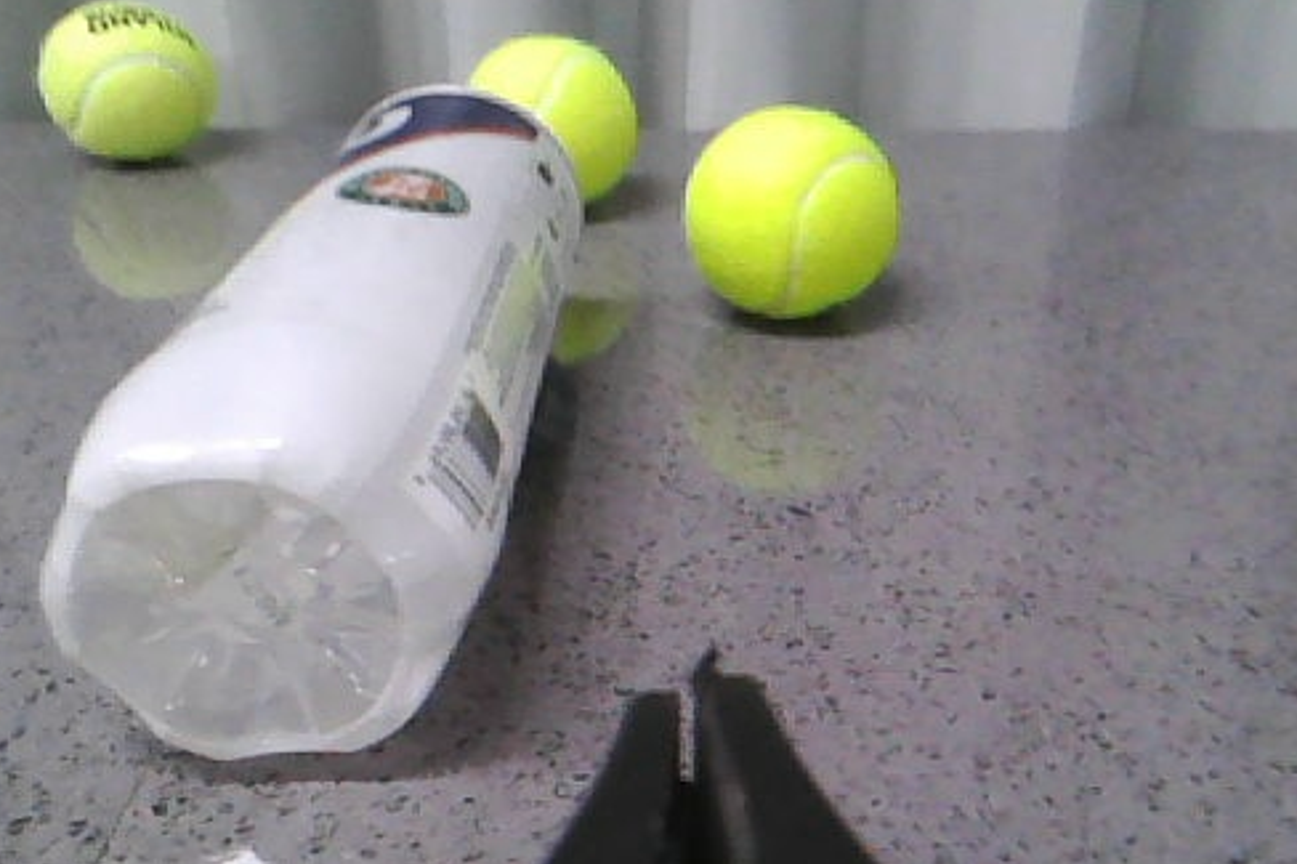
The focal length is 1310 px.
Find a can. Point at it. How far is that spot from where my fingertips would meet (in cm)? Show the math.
Where the fingertips would meet: pixel (705, 783), depth ≈ 11.7 cm
Can: pixel (349, 442), depth ≈ 21.1 cm
Ahead = object depth - fingertip depth = 21.1 - 11.7 = 9.4 cm
Right of the fingertips ≈ -5.5 cm
Down from the fingertips ≈ -2.9 cm
Distance = √(ahead² + right² + down²) = √(9.4² + (-5.5)² + (-2.9)²) = 11.3 cm
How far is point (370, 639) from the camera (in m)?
0.22
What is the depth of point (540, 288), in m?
0.31
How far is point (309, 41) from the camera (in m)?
0.64
